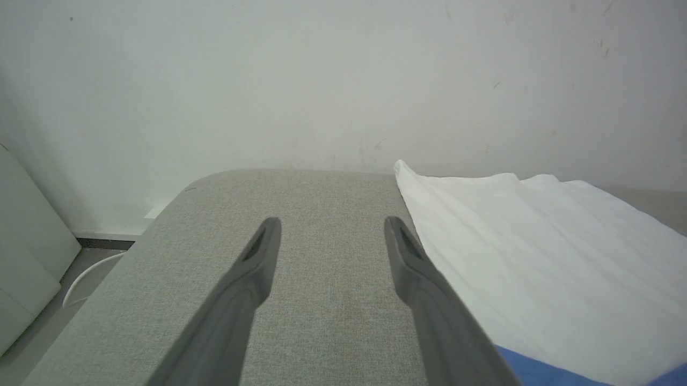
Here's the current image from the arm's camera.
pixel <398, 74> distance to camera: 18 inches
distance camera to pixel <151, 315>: 9 inches
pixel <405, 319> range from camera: 8 inches
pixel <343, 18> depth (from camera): 16 inches
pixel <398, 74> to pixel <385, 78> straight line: 1 inch
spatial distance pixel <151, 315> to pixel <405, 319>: 8 inches
